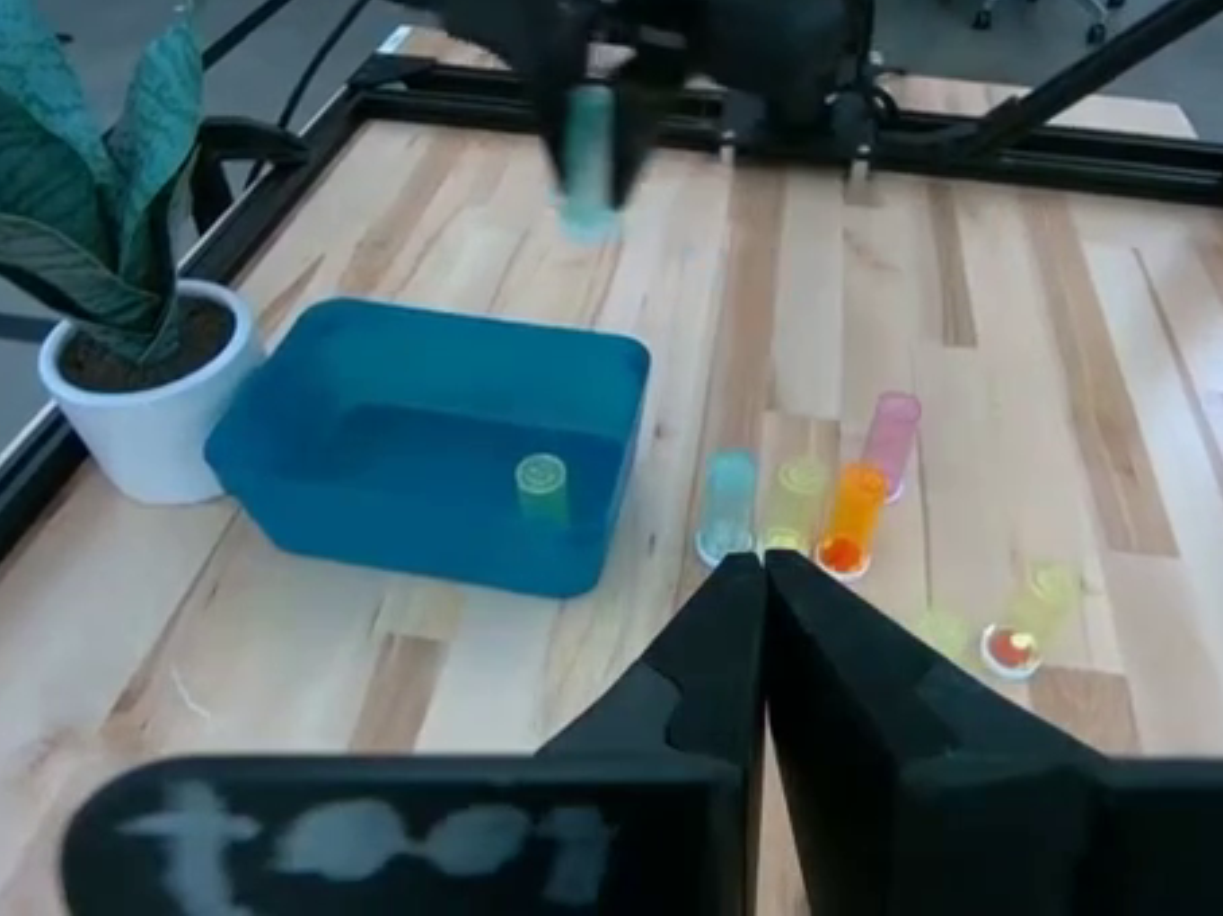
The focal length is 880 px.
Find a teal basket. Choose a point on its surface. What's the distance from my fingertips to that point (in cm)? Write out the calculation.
Where the fingertips would meet: at (770, 592), depth ~ 11.0 cm
Teal basket: at (405, 402), depth ~ 49.0 cm
Forward = object depth - fingertip depth = 49.0 - 11.0 = 38.0 cm
Right of the fingertips ~ -17.0 cm
Down from the fingertips ~ -4.0 cm
Straight-line distance = sqrt(forward**2 + right**2 + down**2) = sqrt(38.0**2 + (-17.0)**2 + (-4.0)**2) = 41.8 cm
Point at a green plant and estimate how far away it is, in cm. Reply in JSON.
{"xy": [76, 198], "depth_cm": 35.6}
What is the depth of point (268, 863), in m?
0.035
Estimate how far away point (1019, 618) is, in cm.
40.2
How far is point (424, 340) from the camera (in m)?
0.461
